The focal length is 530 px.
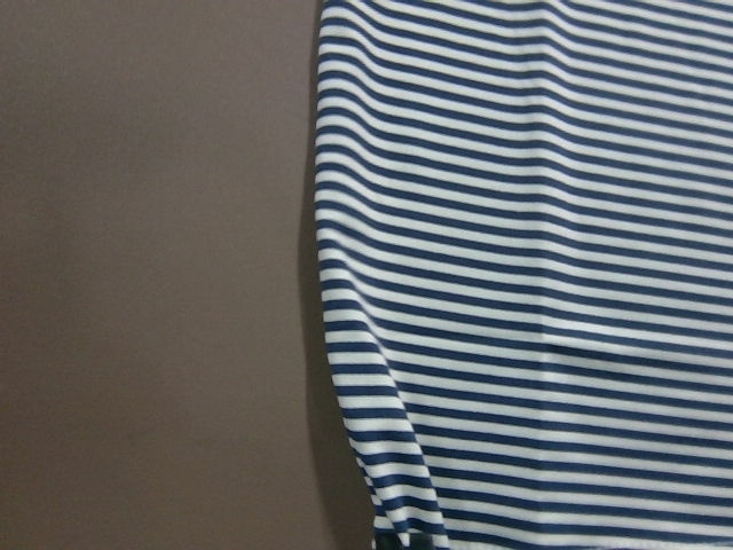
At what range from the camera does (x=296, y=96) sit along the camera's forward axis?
0.605 feet

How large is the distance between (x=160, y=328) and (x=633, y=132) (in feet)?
0.61

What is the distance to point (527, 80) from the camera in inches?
7.95

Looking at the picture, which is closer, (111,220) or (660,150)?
(111,220)

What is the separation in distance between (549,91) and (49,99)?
17.5cm

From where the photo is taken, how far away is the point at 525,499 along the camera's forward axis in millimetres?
176

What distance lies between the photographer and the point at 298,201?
7.07 inches

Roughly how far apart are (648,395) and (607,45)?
13.7 centimetres

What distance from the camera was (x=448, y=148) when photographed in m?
0.19

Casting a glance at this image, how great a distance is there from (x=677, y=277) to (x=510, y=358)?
2.86 inches

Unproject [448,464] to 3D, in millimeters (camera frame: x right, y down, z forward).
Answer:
(27, 61, 174)

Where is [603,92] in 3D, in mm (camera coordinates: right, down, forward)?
(92, -73, 208)

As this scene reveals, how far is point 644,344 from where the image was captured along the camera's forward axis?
0.19 m

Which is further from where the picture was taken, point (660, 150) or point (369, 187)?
point (660, 150)

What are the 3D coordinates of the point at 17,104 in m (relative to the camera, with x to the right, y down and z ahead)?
(-0.113, -0.056, 0.172)

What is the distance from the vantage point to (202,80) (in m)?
0.18

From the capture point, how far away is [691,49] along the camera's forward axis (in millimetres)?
216

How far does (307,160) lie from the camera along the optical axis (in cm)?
18.2

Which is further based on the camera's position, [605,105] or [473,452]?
[605,105]

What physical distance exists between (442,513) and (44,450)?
0.407ft

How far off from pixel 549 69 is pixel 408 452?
0.15 m
